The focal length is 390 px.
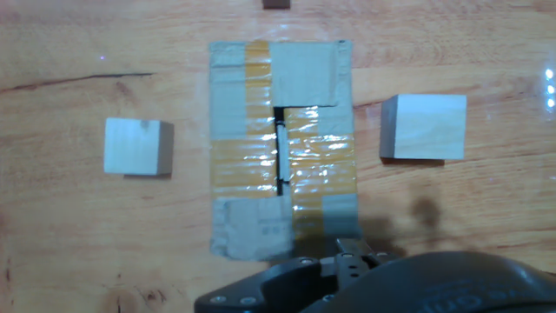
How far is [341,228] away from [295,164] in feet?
0.193

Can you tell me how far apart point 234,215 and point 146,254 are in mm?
167

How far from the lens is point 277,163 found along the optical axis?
0.981ft

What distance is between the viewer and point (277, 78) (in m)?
0.296

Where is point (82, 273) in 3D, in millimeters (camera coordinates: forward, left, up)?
(411, 210, -120)

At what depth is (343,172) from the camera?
29.7 centimetres

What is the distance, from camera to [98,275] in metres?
0.411

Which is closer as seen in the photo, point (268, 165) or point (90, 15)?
point (268, 165)

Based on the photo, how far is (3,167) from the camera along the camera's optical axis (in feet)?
1.346

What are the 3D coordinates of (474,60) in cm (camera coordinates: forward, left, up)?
(40.7, -19.7, 10.1)

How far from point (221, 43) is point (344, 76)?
95 millimetres

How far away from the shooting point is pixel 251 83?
0.967 ft

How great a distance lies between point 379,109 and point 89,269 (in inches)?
13.56

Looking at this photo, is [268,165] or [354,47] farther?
[354,47]

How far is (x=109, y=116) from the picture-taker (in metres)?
0.411

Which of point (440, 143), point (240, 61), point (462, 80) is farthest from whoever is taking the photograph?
point (462, 80)

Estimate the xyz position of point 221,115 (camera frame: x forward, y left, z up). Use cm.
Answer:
(29.7, 4.7, 3.2)

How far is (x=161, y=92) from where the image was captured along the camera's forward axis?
0.410m

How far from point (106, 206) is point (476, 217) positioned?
38.5 cm

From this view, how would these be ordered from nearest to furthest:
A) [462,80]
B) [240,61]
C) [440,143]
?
[240,61]
[440,143]
[462,80]

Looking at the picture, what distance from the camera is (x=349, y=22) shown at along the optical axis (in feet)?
1.339

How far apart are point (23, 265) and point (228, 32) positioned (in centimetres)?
32.3
